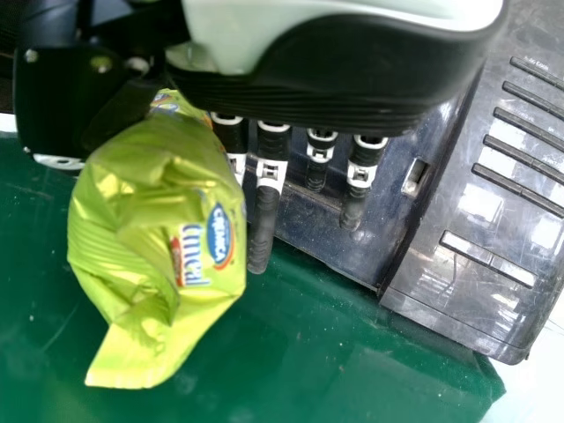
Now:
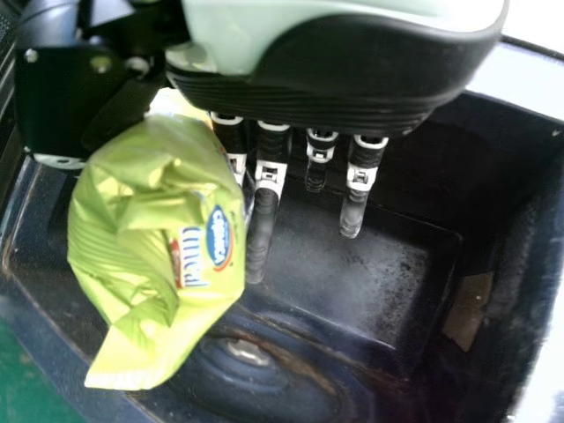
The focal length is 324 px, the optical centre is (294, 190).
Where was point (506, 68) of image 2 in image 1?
out of view
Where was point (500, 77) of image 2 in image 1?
out of view
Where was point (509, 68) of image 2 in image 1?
out of view
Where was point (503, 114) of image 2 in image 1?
out of view
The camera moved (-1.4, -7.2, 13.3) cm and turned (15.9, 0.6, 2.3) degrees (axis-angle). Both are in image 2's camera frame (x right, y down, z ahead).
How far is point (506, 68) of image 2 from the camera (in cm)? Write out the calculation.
In image 1: out of view, so can't triangulate
Depth ≈ 11.7 cm
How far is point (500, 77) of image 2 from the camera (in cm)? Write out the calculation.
In image 1: out of view, so can't triangulate
Depth ≈ 11.7 cm
